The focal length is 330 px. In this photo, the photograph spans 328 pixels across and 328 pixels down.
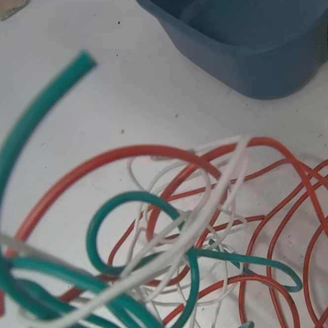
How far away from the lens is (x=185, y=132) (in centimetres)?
28.5

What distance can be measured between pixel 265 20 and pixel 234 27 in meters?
0.03

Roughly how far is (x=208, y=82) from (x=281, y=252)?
0.503 feet

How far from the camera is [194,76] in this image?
302 mm

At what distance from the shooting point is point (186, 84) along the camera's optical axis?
304 mm

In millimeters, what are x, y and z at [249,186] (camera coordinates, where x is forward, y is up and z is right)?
(239, -17, 65)

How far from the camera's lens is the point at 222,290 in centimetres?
21.1

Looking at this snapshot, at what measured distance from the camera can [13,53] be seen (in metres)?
0.44

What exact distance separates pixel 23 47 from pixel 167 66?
0.20 meters

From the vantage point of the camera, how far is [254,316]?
198 mm

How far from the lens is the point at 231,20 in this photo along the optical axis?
32.1cm

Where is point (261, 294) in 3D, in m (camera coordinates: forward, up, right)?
(0.202, -0.081, 0.064)

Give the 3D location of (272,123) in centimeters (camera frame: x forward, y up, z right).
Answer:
(24.9, 2.9, 8.7)

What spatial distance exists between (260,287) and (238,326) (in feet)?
0.09

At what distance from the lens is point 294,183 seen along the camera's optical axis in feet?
0.73

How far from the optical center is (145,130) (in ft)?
1.00
